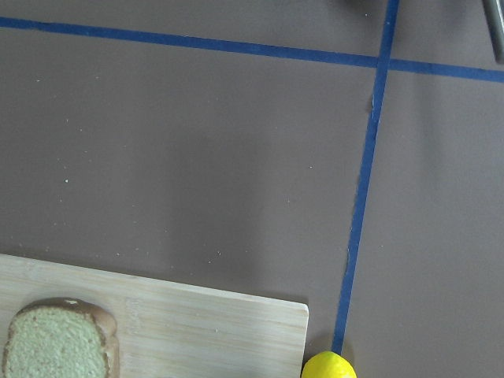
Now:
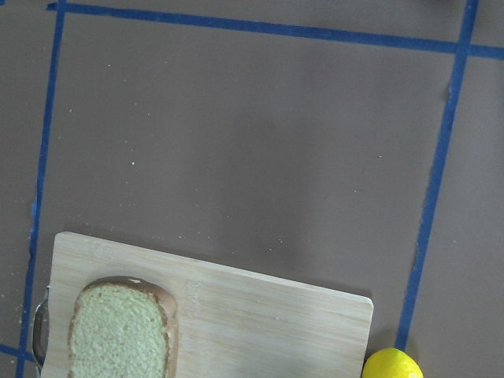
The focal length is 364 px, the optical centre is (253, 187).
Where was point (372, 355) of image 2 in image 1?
[310, 360]
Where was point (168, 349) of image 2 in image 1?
[108, 369]
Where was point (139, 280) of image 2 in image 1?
[76, 301]
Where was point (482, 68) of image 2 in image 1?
[401, 81]
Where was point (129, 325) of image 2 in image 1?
[66, 348]
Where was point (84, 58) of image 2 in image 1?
[11, 73]
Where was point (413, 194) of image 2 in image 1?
[342, 203]
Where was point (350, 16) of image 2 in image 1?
[277, 32]
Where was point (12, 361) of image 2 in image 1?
out of view
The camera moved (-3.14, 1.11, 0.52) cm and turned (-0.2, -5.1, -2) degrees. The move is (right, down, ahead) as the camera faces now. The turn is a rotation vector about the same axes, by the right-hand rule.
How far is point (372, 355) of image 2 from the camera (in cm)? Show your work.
Match in image 1: (310, 360)
Lens distortion: small
Corrected for the turn = (310, 360) rotated by (0.2, 5.1, 2) degrees = (337, 364)
Shift in x = 337 - 372 = -35 px
Pixels from centre = 337 - 253 = 84 px
Depth = (focal length × move right - pixels from centre × move ahead) / shift = (364 × (-3.14) - 84 × 0.52) / (-35) = (-1142.96 - 43.68) / (-35) = -1186.64 / (-35) = 33.9 cm
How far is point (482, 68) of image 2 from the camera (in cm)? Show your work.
Match in image 1: (401, 81)
Lens distortion: small
Corrected for the turn = (401, 81) rotated by (0.2, 5.1, 2) degrees = (444, 81)
Shift in x = 444 - 482 = -38 px
Pixels from centre = 444 - 253 = 191 px
Depth = (focal length × move right - pixels from centre × move ahead) / shift = (364 × (-3.14) - 191 × 0.52) / (-38) = (-1142.96 - 99.32) / (-38) = -1242.28 / (-38) = 32.7 cm
